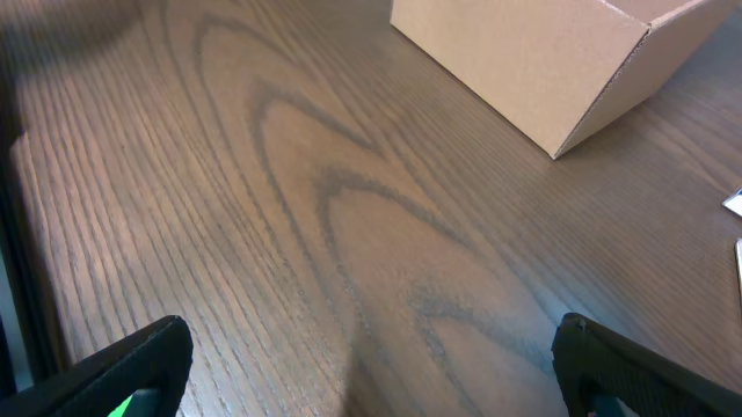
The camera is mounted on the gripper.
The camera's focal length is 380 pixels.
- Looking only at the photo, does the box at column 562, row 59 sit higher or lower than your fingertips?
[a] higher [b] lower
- a
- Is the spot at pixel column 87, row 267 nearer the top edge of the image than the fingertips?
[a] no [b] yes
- b
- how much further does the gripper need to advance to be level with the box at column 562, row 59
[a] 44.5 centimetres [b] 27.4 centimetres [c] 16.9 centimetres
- c
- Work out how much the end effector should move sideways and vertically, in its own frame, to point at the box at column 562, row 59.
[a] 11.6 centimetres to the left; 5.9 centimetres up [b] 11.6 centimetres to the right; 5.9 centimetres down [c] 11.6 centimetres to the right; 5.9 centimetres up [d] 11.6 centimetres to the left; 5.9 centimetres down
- c
